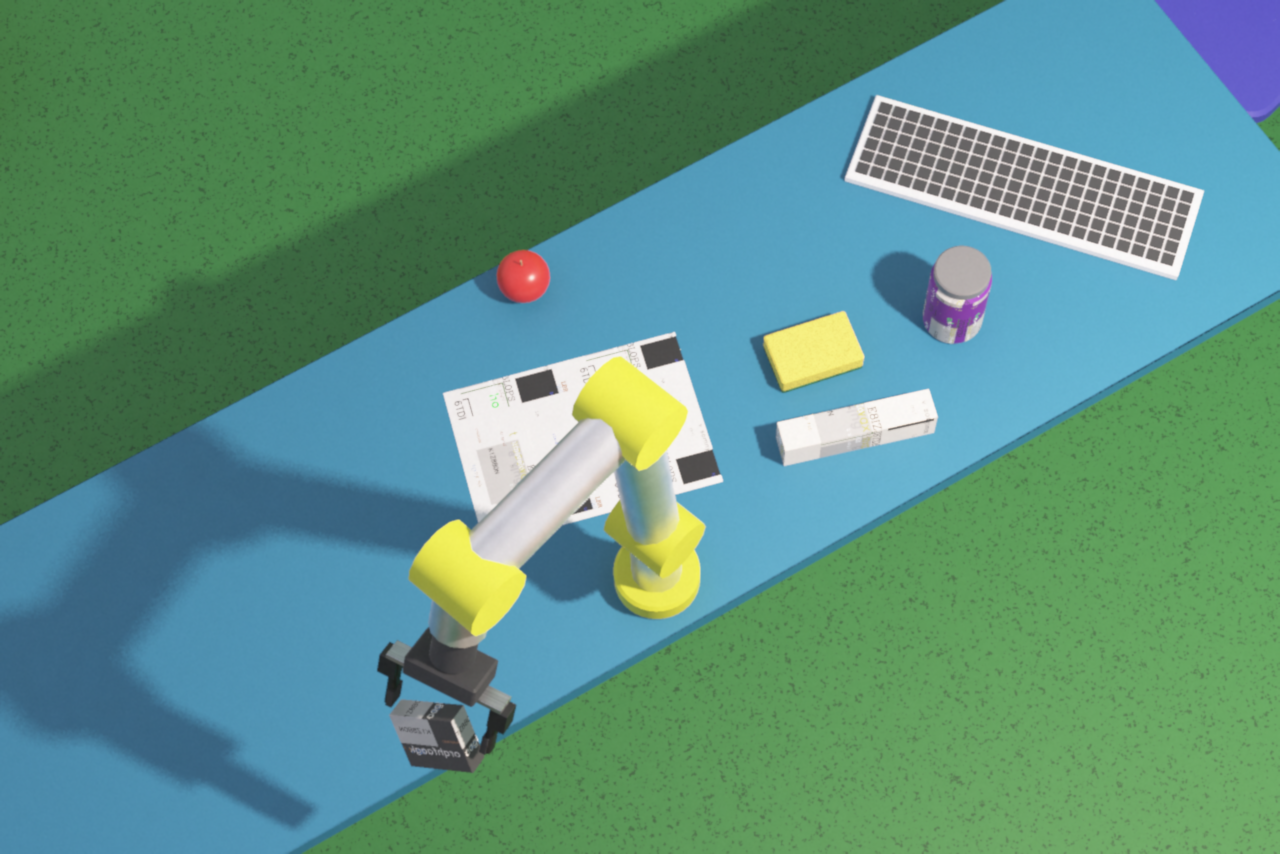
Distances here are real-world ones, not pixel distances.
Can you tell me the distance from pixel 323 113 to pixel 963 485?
1.231 m

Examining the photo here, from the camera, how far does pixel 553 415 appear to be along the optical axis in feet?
9.117

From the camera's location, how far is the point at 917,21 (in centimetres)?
382.3

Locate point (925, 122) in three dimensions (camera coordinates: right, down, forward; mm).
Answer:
(368, -392, 2918)

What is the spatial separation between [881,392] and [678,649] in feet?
2.435

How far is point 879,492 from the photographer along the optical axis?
2.726m

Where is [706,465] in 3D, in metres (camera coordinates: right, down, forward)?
(0.081, 0.047, 2.746)

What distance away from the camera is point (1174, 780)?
327.4 centimetres

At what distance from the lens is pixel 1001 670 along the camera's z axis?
334.9cm

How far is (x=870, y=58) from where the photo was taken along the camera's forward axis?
3.795 m

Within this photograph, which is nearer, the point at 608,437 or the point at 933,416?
the point at 608,437

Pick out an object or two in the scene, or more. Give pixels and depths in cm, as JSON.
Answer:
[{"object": "keyboard", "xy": [1025, 187], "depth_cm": 287.4}, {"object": "sponge", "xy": [813, 352], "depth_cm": 277.2}]

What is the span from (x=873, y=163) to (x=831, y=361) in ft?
0.972

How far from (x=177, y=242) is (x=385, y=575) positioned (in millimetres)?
1183

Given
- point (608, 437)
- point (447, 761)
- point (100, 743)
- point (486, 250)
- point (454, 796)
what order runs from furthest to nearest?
point (486, 250), point (454, 796), point (100, 743), point (447, 761), point (608, 437)

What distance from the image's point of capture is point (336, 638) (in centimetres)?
266.7

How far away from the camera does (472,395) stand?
2.793 m

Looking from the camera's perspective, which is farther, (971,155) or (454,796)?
(454,796)
